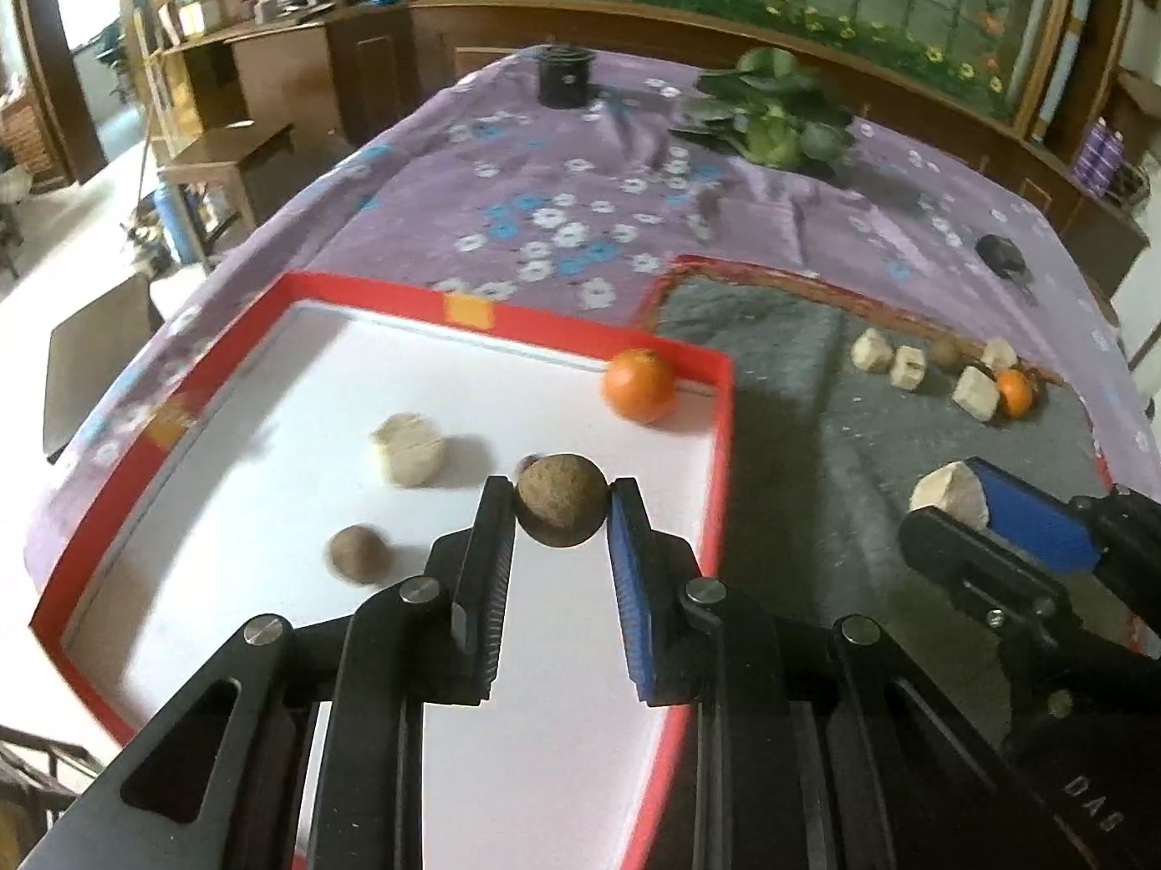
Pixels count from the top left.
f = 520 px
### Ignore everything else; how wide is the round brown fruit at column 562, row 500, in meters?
0.021

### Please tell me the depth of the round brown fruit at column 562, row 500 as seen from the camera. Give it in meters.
0.110

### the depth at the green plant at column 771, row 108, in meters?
0.400

